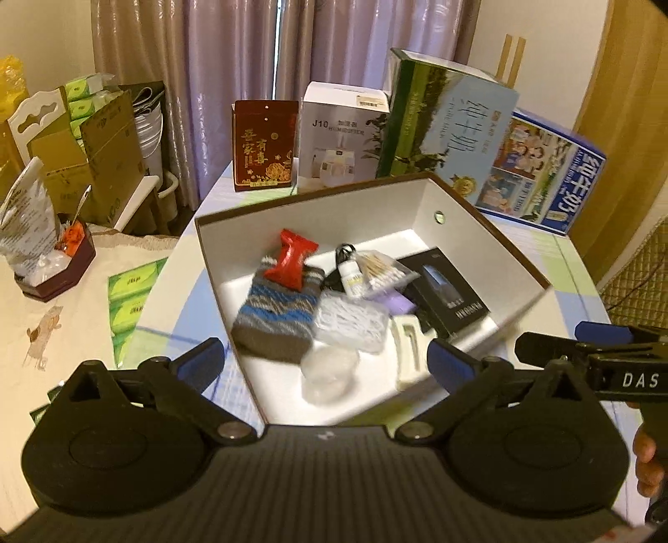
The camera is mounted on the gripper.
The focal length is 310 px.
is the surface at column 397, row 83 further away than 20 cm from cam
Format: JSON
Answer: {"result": true}
